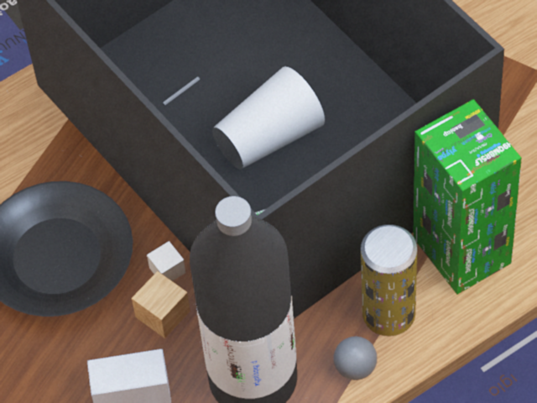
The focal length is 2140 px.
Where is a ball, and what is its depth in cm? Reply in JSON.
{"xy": [355, 358], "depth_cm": 206.2}
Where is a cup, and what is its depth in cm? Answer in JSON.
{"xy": [269, 119], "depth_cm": 218.1}
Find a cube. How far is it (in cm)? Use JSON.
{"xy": [166, 262], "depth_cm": 214.4}
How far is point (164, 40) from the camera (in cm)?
231.8
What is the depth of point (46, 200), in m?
2.206
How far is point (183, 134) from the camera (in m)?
2.253
